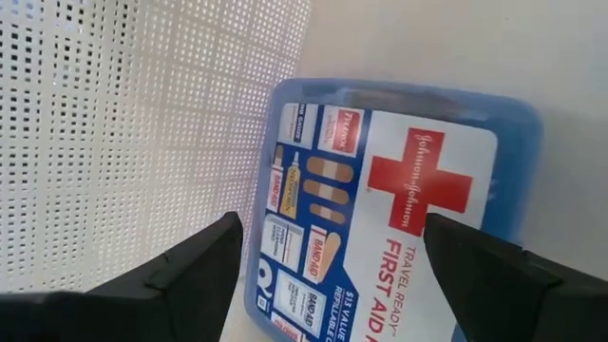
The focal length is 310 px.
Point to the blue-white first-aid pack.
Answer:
(389, 209)

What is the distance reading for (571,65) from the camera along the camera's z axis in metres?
0.121

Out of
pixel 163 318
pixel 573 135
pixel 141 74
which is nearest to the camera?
pixel 163 318

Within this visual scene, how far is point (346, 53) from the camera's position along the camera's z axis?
186 mm

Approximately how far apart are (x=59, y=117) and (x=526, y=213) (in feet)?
0.704

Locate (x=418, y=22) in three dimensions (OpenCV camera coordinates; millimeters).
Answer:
(56, -77, 157)

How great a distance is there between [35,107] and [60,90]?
0.012 metres

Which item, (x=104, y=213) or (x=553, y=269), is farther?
(x=104, y=213)

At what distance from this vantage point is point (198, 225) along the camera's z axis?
0.721 ft

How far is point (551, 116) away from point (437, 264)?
85mm

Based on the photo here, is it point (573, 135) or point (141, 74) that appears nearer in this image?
point (573, 135)

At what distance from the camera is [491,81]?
0.455ft

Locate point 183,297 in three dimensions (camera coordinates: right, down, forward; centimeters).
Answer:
(-2.7, 2.7, 6.5)

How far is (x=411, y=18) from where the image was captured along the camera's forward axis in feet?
0.522

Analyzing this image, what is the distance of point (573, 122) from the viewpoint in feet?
0.402

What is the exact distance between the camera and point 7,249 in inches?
5.60

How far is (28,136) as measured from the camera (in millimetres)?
134

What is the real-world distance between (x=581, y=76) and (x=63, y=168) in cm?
23.0
